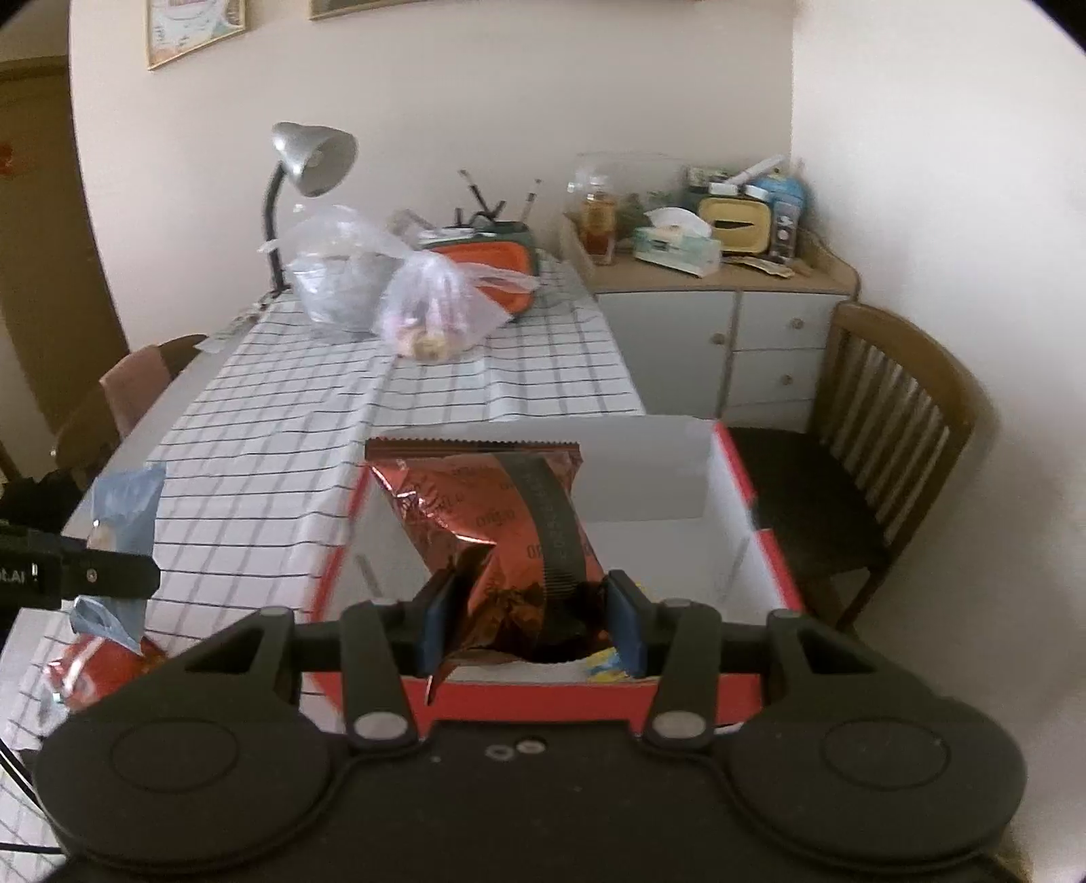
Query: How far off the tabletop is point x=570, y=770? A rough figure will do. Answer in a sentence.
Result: Relative to the tabletop, the height of point x=570, y=770 is 27 cm.
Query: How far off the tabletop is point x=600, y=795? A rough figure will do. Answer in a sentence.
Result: Point x=600, y=795 is 27 cm above the tabletop.
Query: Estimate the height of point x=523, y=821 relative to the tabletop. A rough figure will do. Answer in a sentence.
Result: Measured up from the tabletop, point x=523, y=821 is at 27 cm.
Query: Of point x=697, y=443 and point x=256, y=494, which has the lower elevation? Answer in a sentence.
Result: Of point x=697, y=443 and point x=256, y=494, point x=256, y=494 is lower.
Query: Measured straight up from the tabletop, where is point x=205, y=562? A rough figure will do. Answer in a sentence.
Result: Point x=205, y=562 is 0 cm above the tabletop.
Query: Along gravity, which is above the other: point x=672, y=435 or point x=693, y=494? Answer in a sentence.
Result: The one that's higher is point x=672, y=435.
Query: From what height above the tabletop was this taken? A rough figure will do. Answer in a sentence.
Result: The lens's height over the tabletop is 33 cm.
